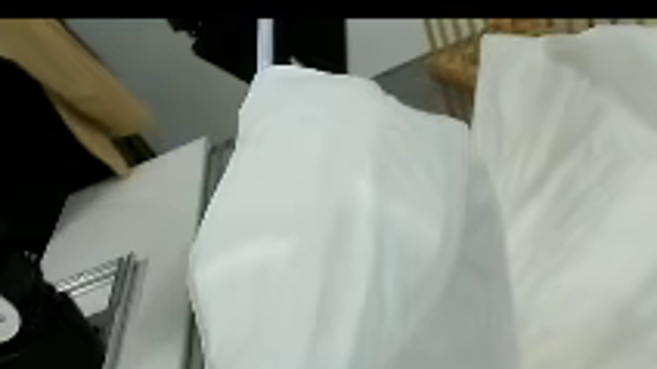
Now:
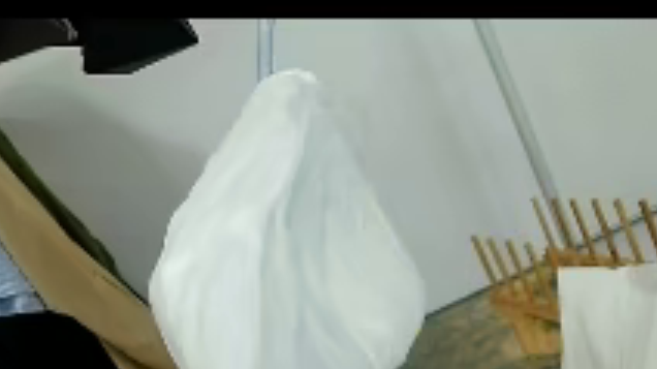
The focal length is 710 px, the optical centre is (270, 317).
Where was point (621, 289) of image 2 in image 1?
[534, 57]
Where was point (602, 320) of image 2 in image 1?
[513, 87]
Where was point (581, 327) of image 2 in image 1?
[493, 93]
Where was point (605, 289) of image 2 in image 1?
[521, 57]
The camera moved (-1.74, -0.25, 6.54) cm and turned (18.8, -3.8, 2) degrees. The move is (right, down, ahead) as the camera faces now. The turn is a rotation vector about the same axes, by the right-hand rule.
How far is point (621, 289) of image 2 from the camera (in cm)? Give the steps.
In image 1: (534, 57)
Lens distortion: small
Corrected for the turn = (534, 57) rotated by (-18.8, 3.8, -2) degrees = (565, 288)
Parallax in x = 565 - 621 = -56 px
Pixels from centre = 565 - 270 = 295 px
Depth = (focal length * move right - pixels from centre * move ahead) / parallax = (710 * (-1.74) - 295 * 6.54) / (-56) = (-1235.4 - 1929.3) / (-56) = -3164.7 / (-56) = 56.5 cm
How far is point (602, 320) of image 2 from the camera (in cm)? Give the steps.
In image 1: (513, 87)
Lens distortion: small
Corrected for the turn = (513, 87) rotated by (-18.8, 3.8, -2) degrees = (549, 316)
Parallax in x = 549 - 602 = -53 px
Pixels from centre = 549 - 270 = 279 px
Depth = (focal length * move right - pixels from centre * move ahead) / parallax = (710 * (-1.74) - 279 * 6.54) / (-53) = (-1235.4 - 1824.66) / (-53) = -3060.06 / (-53) = 57.7 cm
